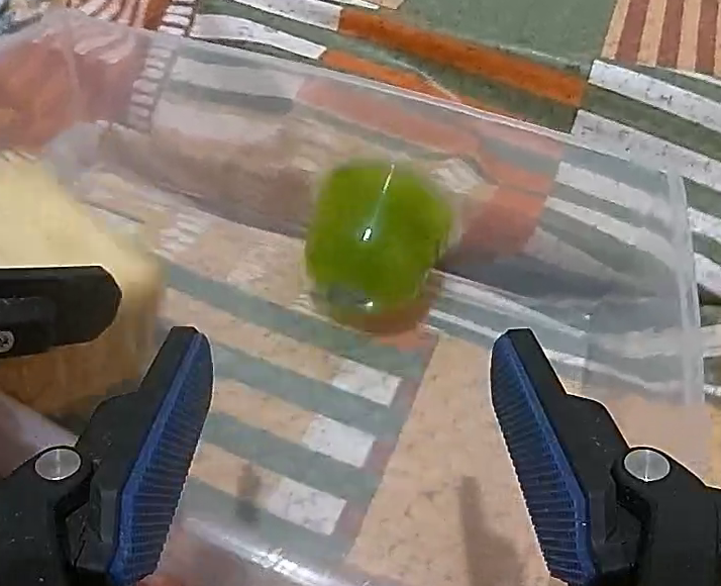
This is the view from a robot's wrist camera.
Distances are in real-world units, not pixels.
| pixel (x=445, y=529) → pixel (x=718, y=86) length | 22.0 centimetres |
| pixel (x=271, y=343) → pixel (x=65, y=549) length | 14.9 centimetres |
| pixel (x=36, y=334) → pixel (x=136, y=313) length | 4.6 centimetres |
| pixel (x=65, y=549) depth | 6.6 centimetres |
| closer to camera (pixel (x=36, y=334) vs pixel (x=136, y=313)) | Pixel (x=36, y=334) |
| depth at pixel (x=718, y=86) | 23.8 centimetres |
